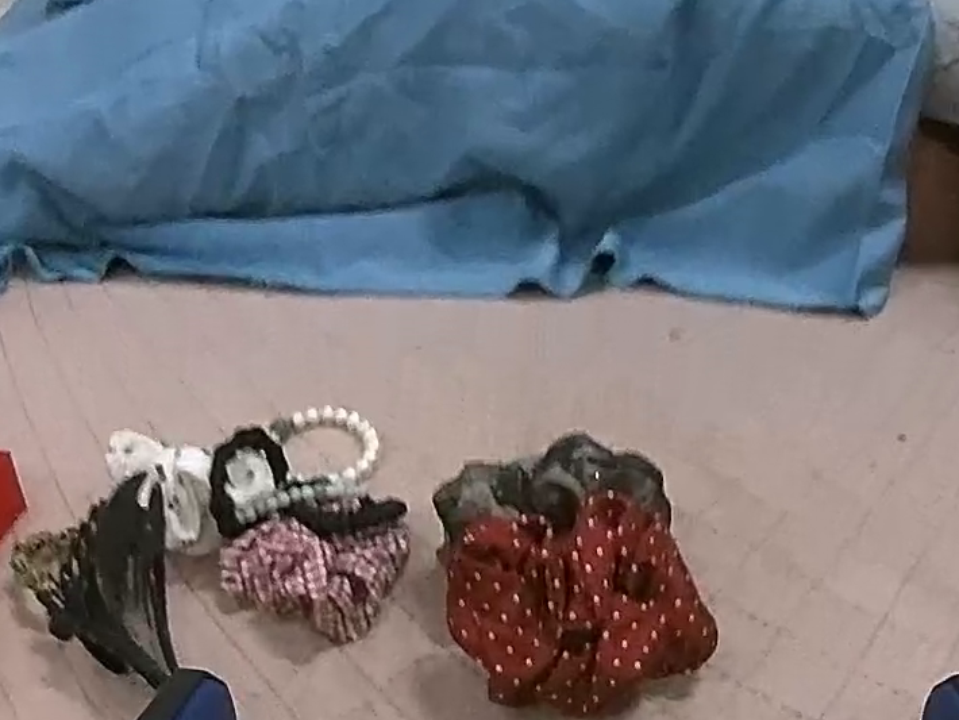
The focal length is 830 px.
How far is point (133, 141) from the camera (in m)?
0.582
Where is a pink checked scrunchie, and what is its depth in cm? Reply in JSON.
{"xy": [312, 569], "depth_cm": 30.1}
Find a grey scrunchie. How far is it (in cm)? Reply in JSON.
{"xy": [554, 481], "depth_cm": 32.7}
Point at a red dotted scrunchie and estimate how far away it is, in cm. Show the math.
Pixel: (580, 599)
Endpoints: (526, 514), (622, 706)
Span in pixels = sqrt((622 - 526)^2 + (706 - 514)^2) = 215 px
Actual span: about 7.5 cm
Distance = focal length * actual span / span in pixels = 830 * 7.5 / 215 = 29.0 cm
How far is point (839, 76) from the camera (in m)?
0.597
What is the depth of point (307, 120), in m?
0.586
